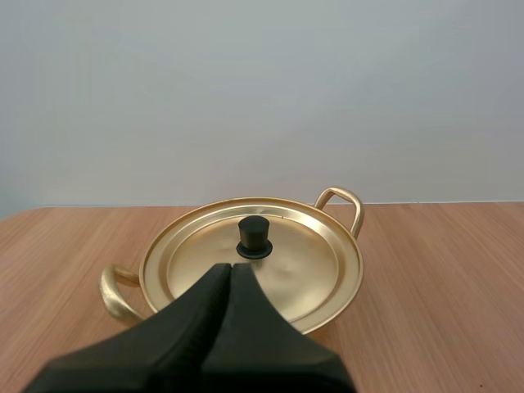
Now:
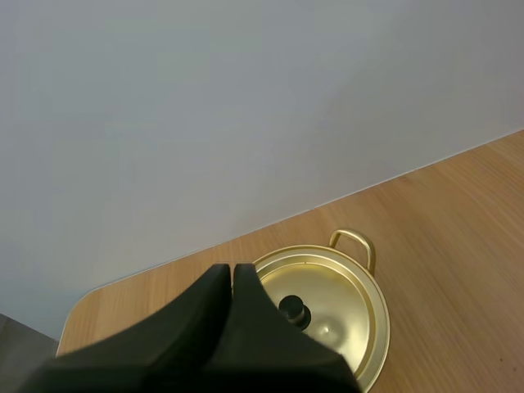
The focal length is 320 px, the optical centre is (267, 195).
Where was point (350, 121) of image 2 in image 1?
[370, 114]
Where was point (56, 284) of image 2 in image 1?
[7, 181]
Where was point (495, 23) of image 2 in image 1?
out of view
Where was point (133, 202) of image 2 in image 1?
[130, 113]
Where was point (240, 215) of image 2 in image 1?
[228, 179]
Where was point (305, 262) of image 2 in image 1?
[283, 216]
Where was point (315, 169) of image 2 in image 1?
[321, 157]
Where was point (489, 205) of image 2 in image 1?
[490, 247]
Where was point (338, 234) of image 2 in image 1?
[329, 193]
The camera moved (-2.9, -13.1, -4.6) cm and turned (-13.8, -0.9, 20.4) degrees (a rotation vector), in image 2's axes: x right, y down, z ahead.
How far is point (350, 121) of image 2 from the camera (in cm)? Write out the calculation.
In image 1: (370, 114)
Lens distortion: small
Corrected for the turn = (370, 114) rotated by (13.8, 0.9, -20.4) degrees = (334, -11)
Shift in y = -11 - 121 = -132 px
Pixels from centre = -11 - 195 = -206 px
Depth = (focal length * move down - pixels from centre * move ahead) / shift = (320 * (-13.1) - (-206) * (-4.6)) / (-132) = (-4192 - 947.6) / (-132) = -5139.6 / (-132) = 38.9 cm
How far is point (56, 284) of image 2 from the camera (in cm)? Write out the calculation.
In image 1: (7, 181)
Lens distortion: small
Corrected for the turn = (7, 181) rotated by (13.8, 0.9, -20.4) degrees = (12, 196)
Shift in y = 196 - 284 = -88 px
Pixels from centre = 196 - 195 = 1 px
Depth = (focal length * move down - pixels from centre * move ahead) / shift = (320 * (-13.1) - 1 * (-4.6)) / (-88) = (-4192 - (-4.6)) / (-88) = -4187.4 / (-88) = 47.6 cm
